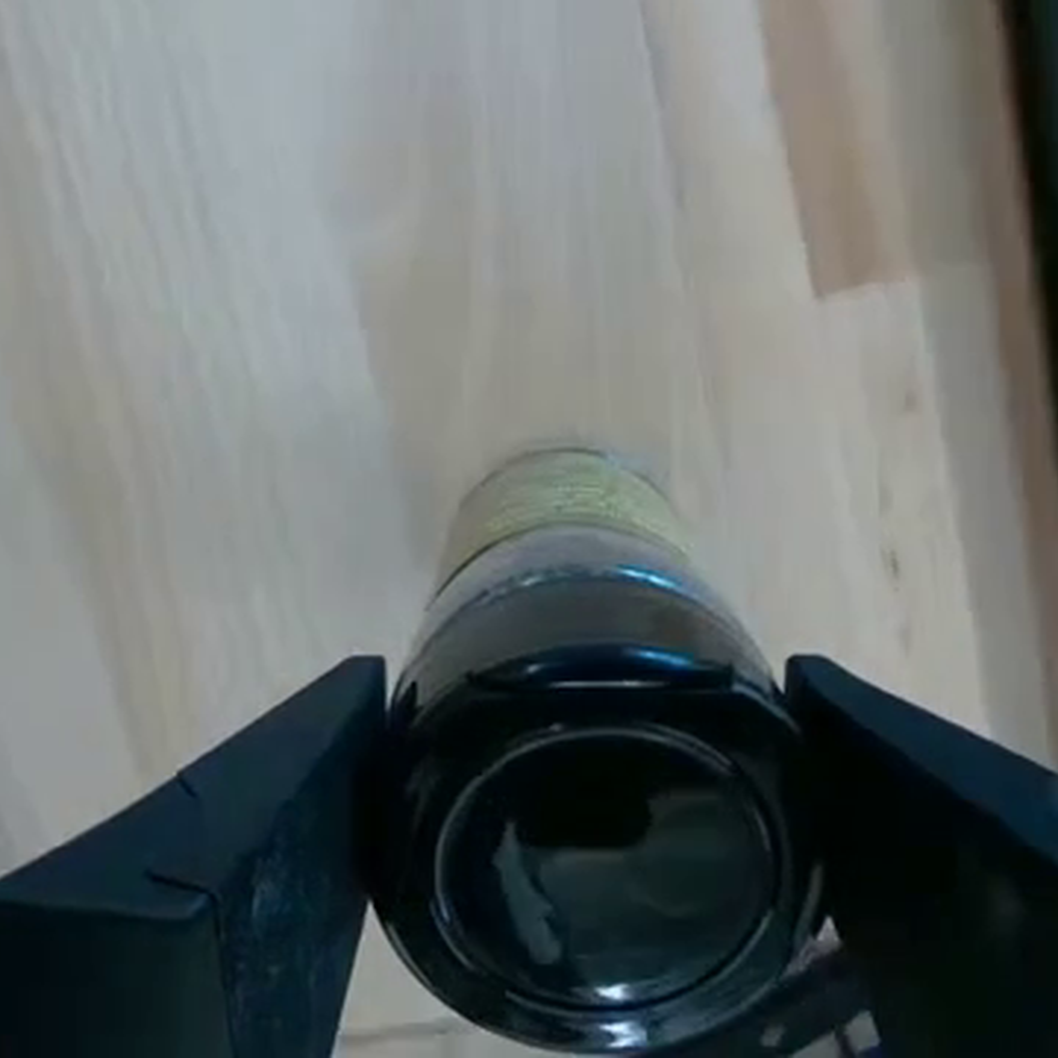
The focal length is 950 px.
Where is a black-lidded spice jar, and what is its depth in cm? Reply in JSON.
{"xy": [589, 771], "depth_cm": 8.3}
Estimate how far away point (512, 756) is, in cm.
8.3
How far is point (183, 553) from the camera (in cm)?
22.5
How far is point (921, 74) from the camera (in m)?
0.231
